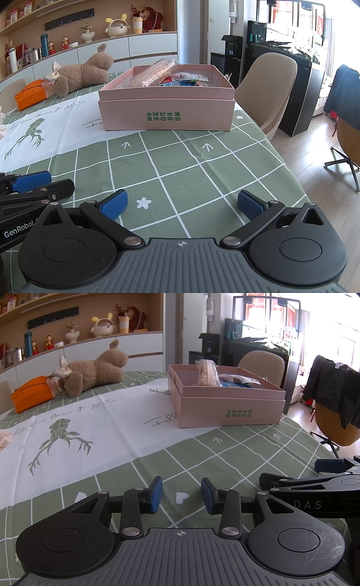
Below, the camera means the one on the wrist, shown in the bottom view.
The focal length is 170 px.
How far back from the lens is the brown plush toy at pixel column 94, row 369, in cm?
Close to 43.0 cm.
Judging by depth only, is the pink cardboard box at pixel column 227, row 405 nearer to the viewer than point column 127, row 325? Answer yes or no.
Yes.
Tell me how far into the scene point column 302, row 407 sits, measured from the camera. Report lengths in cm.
246.5 cm, roughly.
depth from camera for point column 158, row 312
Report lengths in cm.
Depth: 116.3 cm.
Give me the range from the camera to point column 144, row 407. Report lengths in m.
About 0.332 m from the camera.
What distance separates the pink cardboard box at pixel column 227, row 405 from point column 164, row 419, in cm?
roughly 10.9 cm
